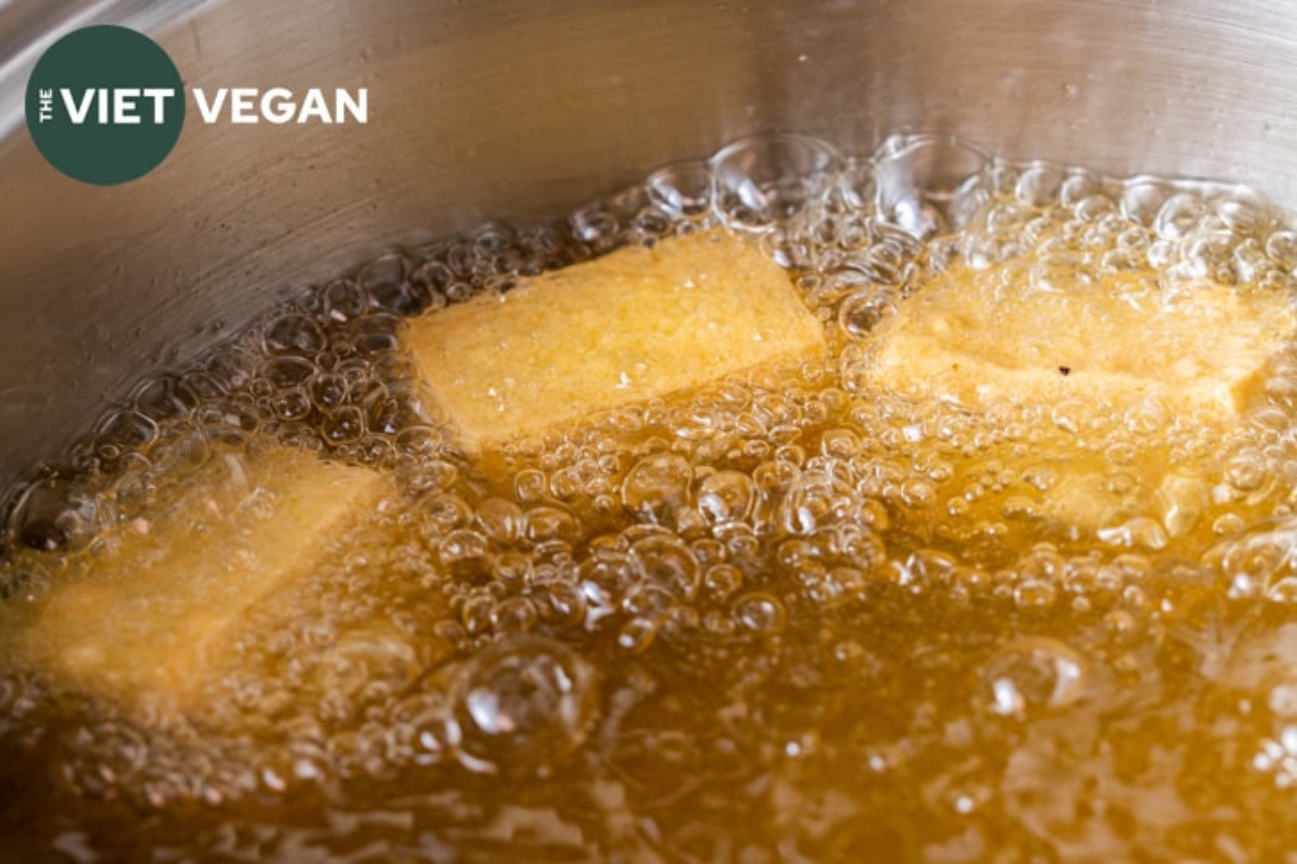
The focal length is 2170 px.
From this vantage point, how far off is the tofu piece located at (610,337) (cm)? A rough figure will do. Write numbers in words.

thirty-one centimetres

Tell me how far into the scene the spot at (1041,476) sits, measured from the camera. Measure in cm. A rough figure will do. Write numbers in words.

thirty centimetres

The tofu piece located at (610,337) is how far from the spot at (1041,476) (cm)? A rough figure will do. Write numbers in words.

six centimetres

How far are the oil bubble located at (526,704) and the spot at (784,736) from each other (cm)? A rough figure will do. Write numbers in words.

three centimetres

How far would I have to move to get from the spot at (326,471) to the spot at (904,649) in a straight line (cm)? A rough figure will do. Write numbers in words.

eight centimetres

Is the camera more than 13 centimetres away from the spot at (326,471)? Answer yes or no.

yes

